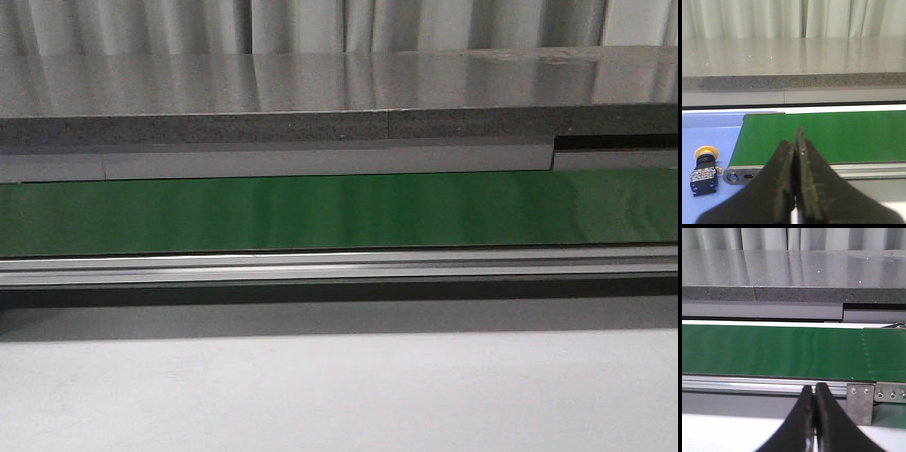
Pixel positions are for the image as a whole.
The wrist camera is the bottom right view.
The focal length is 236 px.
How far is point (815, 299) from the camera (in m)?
0.581
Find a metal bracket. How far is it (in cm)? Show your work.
Pixel: (860, 403)
Edge pixels: (846, 403), (872, 405)
Size in the image = √((872 - 846)² + (405 - 403)²) = 26 px
Physical size ≈ 3.3 cm
Depth = focal length · physical size / size in the image = 236 · 3.3 / 26 = 30.0 cm
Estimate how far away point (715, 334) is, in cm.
41.0
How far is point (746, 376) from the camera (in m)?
0.306
